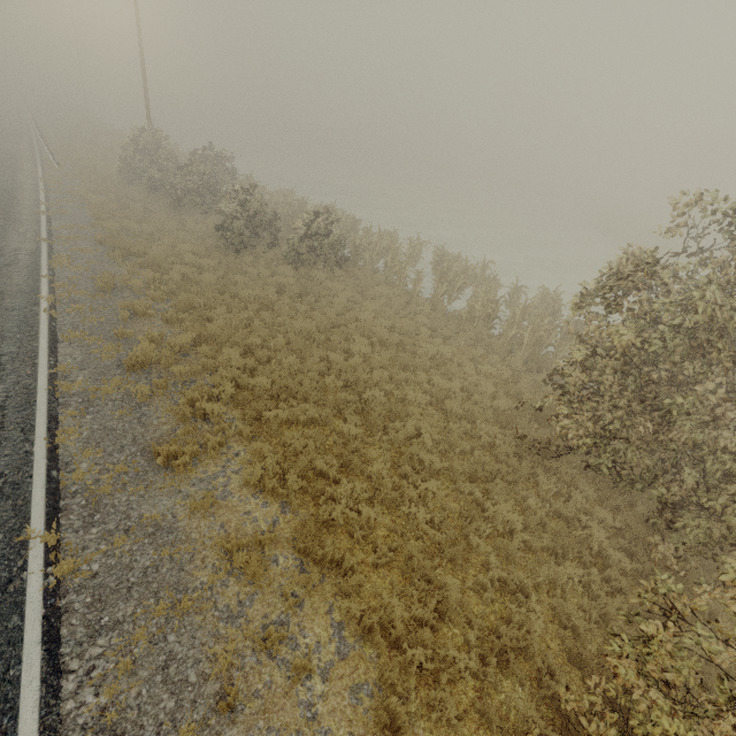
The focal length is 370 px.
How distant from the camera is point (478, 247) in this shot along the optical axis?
27391 millimetres

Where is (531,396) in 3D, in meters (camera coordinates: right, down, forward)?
(4.86, 0.84, 10.91)

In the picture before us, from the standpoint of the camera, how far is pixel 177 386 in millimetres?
9164

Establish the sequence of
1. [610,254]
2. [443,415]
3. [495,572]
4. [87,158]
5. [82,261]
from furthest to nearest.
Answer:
[610,254] → [87,158] → [82,261] → [443,415] → [495,572]

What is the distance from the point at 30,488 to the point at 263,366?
5341mm

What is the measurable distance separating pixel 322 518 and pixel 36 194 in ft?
80.1

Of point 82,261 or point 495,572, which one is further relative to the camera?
point 82,261

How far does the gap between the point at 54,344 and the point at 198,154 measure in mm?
19085

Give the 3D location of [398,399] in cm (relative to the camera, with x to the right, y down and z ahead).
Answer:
(85, 88, 1027)

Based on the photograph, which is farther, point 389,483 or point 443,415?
point 443,415

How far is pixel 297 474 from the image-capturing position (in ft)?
24.5

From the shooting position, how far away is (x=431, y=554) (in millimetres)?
6738

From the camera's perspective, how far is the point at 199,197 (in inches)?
847

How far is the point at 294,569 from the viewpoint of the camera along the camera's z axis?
19.7 feet

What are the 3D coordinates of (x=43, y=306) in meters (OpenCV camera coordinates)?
(-9.64, -1.83, 10.92)

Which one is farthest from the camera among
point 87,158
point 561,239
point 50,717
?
point 561,239

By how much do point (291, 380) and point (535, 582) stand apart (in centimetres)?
661

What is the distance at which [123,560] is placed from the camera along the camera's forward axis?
5.71 meters

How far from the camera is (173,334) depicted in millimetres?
11086

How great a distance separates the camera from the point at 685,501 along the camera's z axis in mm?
6316

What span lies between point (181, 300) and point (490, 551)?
11410 mm

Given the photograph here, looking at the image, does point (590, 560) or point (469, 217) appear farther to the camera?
point (469, 217)

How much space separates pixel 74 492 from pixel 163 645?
326 cm
